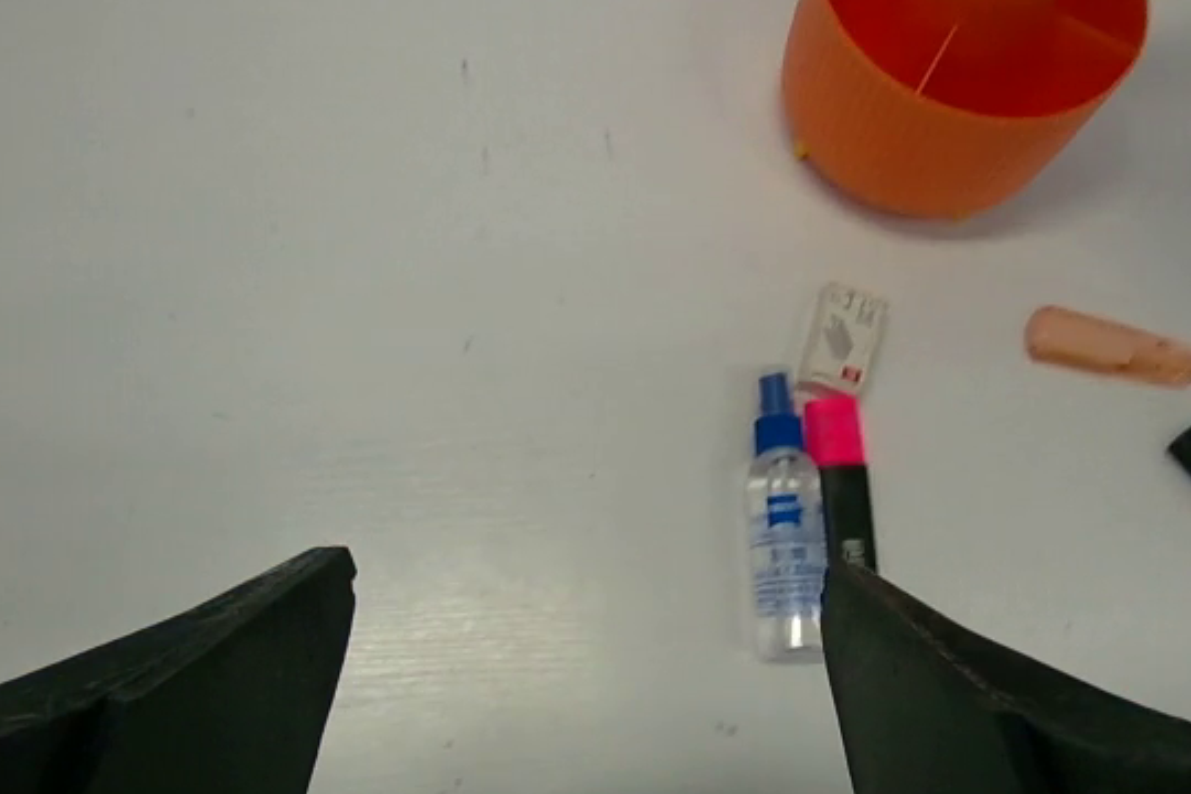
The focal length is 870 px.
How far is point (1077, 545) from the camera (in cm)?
40.3
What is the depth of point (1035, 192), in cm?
45.5
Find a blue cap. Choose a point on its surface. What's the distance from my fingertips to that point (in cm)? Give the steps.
Where the fingertips would meet: at (582, 574), depth ≈ 14.9 cm
Blue cap: at (777, 426), depth ≈ 38.7 cm
Ahead = object depth - fingertip depth = 38.7 - 14.9 = 23.8 cm
Right of the fingertips ≈ 7.7 cm
Down from the fingertips ≈ -3.9 cm
Distance = √(ahead² + right² + down²) = √(23.8² + 7.7² + (-3.9)²) = 25.3 cm
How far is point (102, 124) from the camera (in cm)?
43.4
